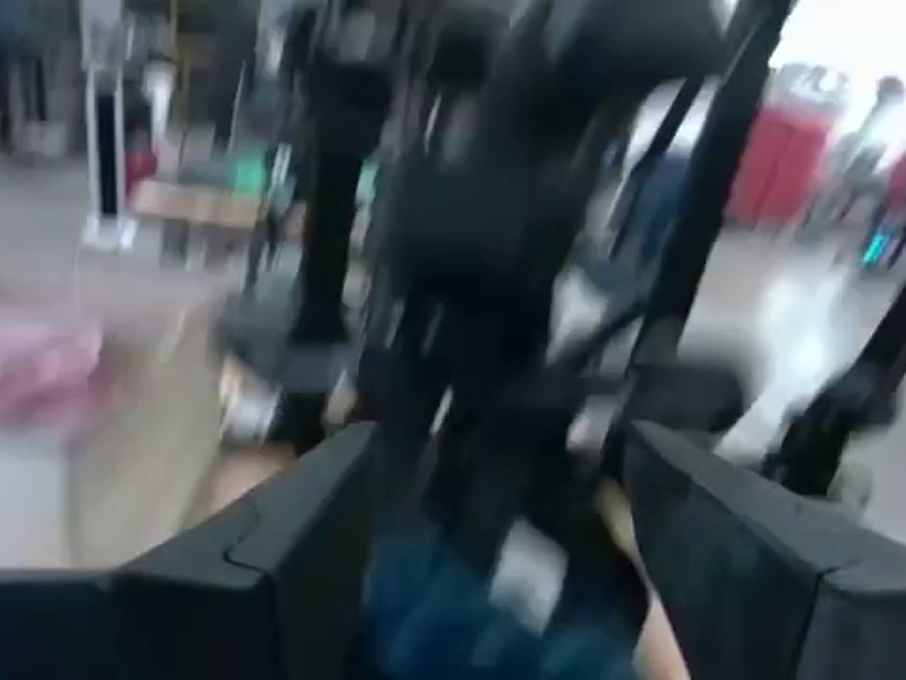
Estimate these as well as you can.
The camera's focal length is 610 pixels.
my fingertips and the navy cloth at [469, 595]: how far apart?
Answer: About 105 mm straight-line.
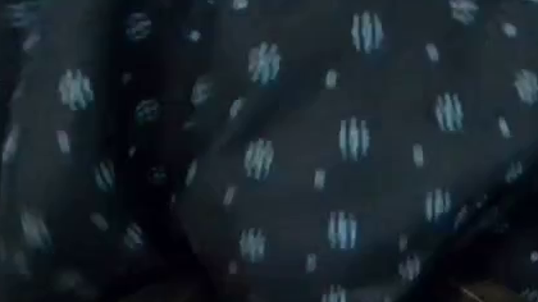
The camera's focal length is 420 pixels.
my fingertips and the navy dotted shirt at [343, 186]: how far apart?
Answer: About 40 mm straight-line.
